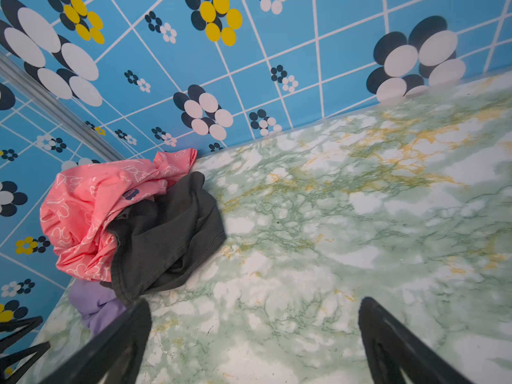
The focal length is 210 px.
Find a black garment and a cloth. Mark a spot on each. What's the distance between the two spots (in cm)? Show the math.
Black garment: pixel (169, 232), depth: about 44.3 cm
Cloth: pixel (92, 191), depth: about 44.7 cm
Offset across the image: about 18.2 cm
Depth offset = 44.7 - 44.3 = 0.4 cm
Straight-line distance = sqrt(offset across the image^2 + depth offset^2) = sqrt(18.2^2 + 0.4^2) = 18.2 cm
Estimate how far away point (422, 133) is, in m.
0.37
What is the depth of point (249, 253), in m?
0.39
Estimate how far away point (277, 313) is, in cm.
30.8
